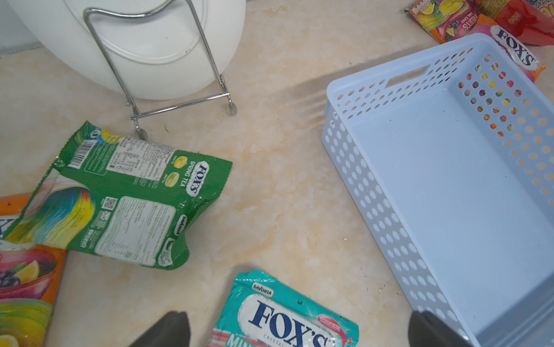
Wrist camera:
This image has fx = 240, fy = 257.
Prompt: Between the point at 457,71 and the plate rack at 209,47, which is further from where the shot was taken?
Response: The point at 457,71

Prompt: What's the range from the camera to the point at 492,150? Use centimeters.
Response: 32.6 cm

Prompt: how far is the point at 515,144 from the plate rack at 209,47 in real life
Use centimeters.
Response: 39.8 cm

Prompt: Check which of the point at 220,187 and the point at 192,32 is farther from the camera.
Response: The point at 220,187

Prompt: distance camera the green bag at 126,203
Use centimeters.
Response: 25.8 cm

Prompt: How far off is the green bag at 126,203 from the point at 220,187? Use centimeters.
Response: 9.5 cm

Prompt: Work out how far the point at 165,248 is from the camera's viewpoint. Use centimeters.
Response: 24.1 cm

Prompt: Camera-to-point at 515,144 range? Use centimeters.
Response: 30.1 cm

